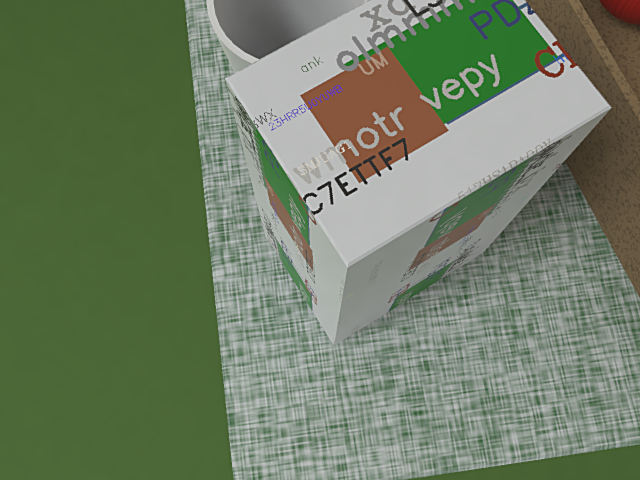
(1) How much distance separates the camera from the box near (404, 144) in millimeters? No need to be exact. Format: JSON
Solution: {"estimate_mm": 197}
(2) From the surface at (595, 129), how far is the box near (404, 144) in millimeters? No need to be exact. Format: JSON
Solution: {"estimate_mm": 175}
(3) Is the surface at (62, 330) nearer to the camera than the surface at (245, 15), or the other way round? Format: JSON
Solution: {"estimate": "surface at (245, 15)"}
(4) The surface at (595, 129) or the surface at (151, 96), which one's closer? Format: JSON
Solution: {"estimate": "surface at (595, 129)"}
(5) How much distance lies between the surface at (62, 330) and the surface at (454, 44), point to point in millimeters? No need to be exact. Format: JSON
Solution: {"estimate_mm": 1208}
